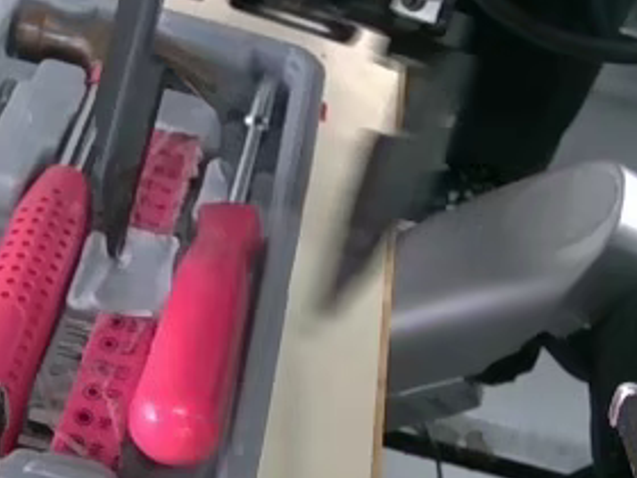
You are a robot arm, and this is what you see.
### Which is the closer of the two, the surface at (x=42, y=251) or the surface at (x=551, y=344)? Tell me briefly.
The surface at (x=42, y=251), it seems.

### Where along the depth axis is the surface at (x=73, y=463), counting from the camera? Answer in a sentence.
The camera is 20.5 centimetres from the surface at (x=73, y=463).

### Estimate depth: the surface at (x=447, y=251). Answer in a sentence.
It's about 48.2 centimetres away.

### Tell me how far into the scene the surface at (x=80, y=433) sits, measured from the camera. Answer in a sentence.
I'd estimate 21.6 centimetres.

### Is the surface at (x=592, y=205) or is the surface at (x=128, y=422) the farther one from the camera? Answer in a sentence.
The surface at (x=592, y=205), it's more distant.

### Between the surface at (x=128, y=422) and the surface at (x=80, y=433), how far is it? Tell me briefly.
Roughly 1.2 centimetres.

